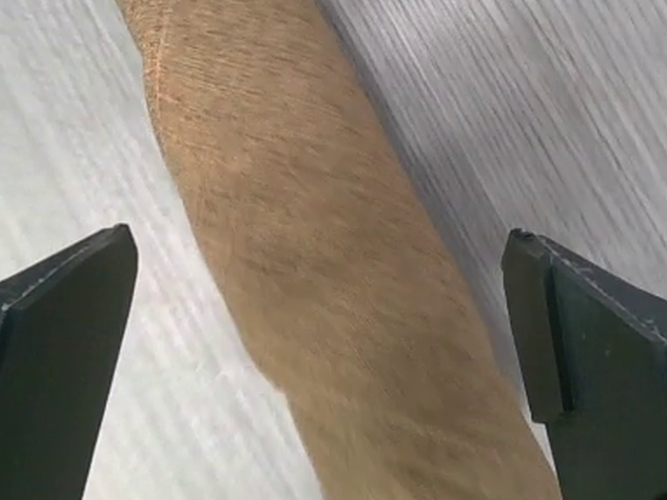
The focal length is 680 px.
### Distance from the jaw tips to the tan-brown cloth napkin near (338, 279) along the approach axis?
0.012 meters.

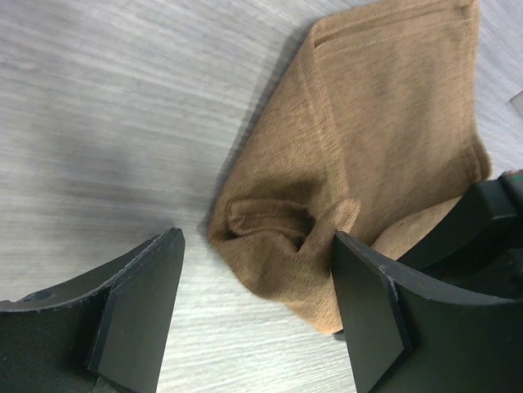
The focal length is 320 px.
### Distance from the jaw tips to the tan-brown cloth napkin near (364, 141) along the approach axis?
0.077 meters.

